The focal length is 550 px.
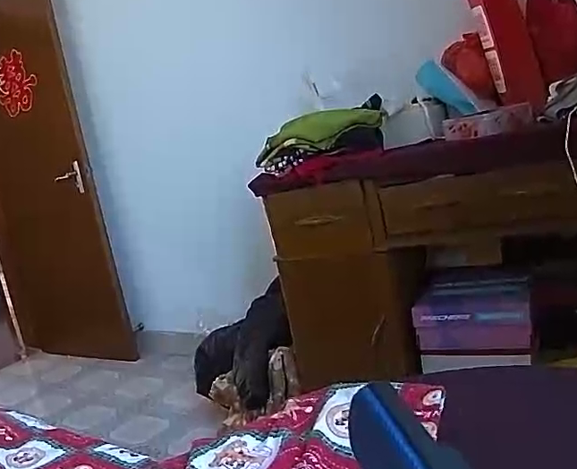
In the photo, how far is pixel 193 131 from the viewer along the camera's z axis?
212.0 cm

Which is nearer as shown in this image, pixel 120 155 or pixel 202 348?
pixel 202 348

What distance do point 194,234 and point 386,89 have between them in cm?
101.1

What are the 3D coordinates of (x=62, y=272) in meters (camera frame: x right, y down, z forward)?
(-1.146, 0.198, 2.633)

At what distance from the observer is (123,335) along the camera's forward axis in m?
2.52

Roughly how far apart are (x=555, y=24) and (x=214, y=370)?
149.3 centimetres

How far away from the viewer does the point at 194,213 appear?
2.23 metres

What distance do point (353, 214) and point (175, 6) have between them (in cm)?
123.6

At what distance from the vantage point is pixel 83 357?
2717mm

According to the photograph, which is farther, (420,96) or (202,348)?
(202,348)

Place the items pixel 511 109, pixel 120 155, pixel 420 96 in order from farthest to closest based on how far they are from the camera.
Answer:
pixel 120 155
pixel 420 96
pixel 511 109

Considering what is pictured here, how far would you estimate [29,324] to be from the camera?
2.92 meters

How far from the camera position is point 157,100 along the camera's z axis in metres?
2.17

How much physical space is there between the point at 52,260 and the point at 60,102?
0.84 m

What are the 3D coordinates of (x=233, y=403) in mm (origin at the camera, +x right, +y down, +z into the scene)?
(-149, 506, 1602)

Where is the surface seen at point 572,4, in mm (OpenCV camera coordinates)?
(778, -567, 1210)

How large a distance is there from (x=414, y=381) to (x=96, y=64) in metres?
2.21

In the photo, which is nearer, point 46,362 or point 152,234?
point 152,234

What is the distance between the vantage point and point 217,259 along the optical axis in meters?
2.23

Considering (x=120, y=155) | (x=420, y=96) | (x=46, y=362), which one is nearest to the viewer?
(x=420, y=96)

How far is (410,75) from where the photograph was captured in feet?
5.39

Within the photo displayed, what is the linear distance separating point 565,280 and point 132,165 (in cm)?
179.2

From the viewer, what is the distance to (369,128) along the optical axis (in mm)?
1352
